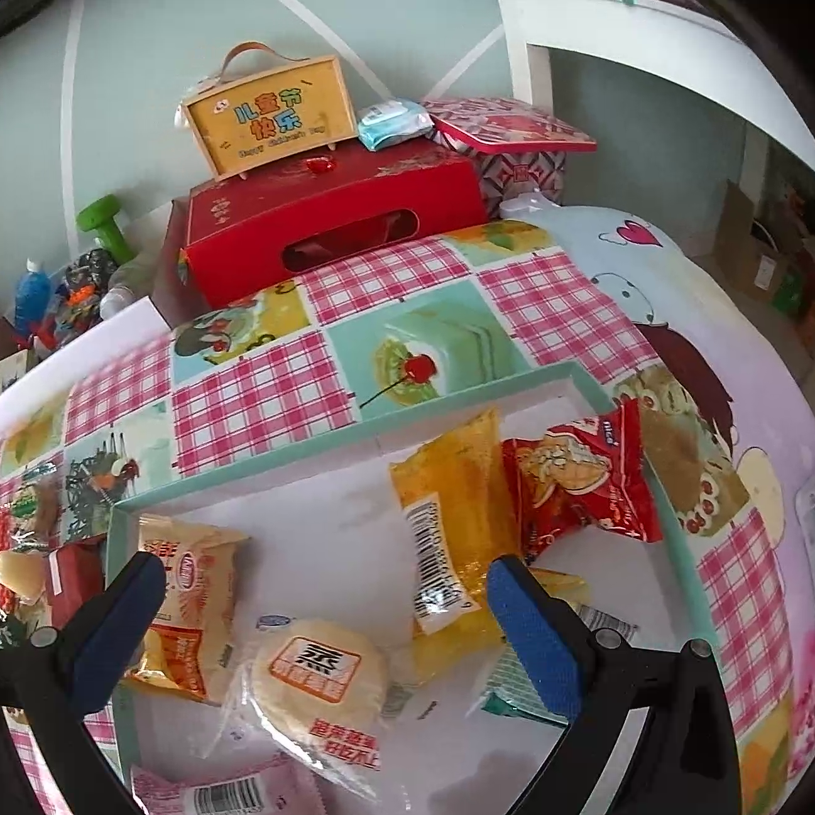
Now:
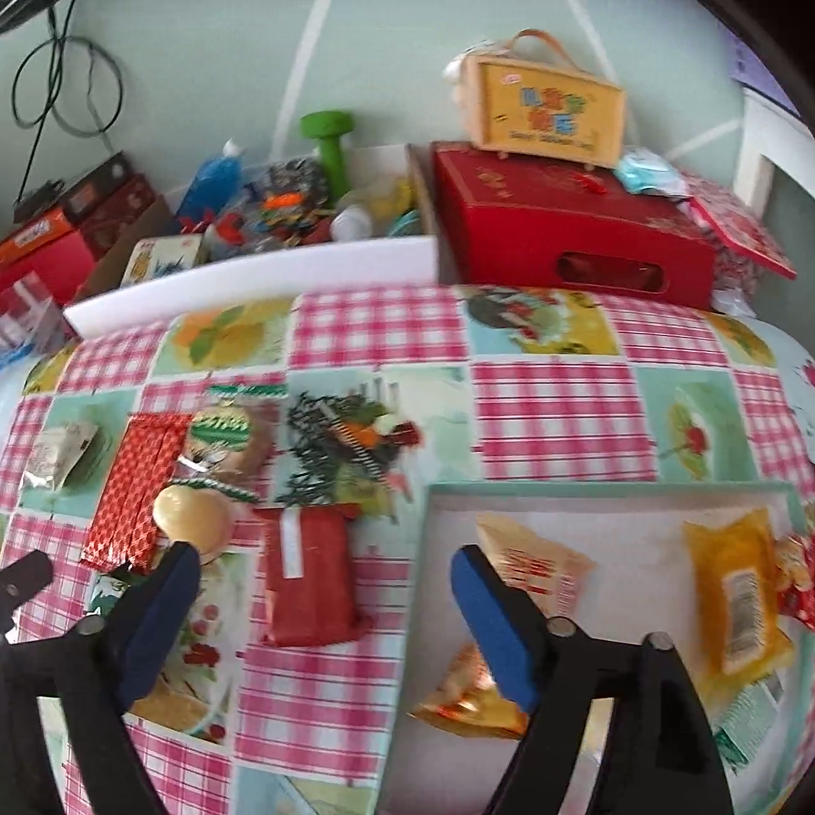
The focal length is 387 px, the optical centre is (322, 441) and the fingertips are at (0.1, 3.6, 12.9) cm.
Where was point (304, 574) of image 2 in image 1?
[62, 590]
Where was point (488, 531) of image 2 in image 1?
[142, 530]
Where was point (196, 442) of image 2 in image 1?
[15, 519]
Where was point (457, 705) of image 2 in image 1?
[138, 671]
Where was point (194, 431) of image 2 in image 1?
[13, 512]
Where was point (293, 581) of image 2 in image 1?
[58, 596]
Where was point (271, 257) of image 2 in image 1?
[50, 360]
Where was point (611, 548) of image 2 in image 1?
[298, 516]
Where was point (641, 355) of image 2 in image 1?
[338, 313]
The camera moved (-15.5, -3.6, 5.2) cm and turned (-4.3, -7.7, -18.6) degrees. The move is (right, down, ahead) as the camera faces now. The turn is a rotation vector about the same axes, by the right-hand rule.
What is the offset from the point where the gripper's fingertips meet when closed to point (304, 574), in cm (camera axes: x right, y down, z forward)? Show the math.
Same point in image 1: (62, 590)
Lens distortion: too large to triangulate
Depth ≈ 17.5 cm
Right of the camera ≈ -0.9 cm
Down from the camera ≈ 6.3 cm
From the fingertips = (right, down, depth) - fingertips = (-0.9, 6.3, 17.5) - (0.1, 3.6, 12.9) = (-1.0, 2.7, 4.6) cm
If I closed now, would that point be between the fingertips? no
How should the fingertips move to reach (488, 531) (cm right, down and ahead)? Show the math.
Same point in image 1: (142, 530)
Lens distortion: too large to triangulate
Depth ≈ 15.7 cm
Right of the camera ≈ 7.4 cm
Down from the camera ≈ 4.0 cm
From the fingertips = (right, down, depth) - fingertips = (7.4, 4.0, 15.7) - (0.1, 3.6, 12.9) = (7.3, 0.4, 2.8) cm
If I closed now, would that point be between the fingertips? no
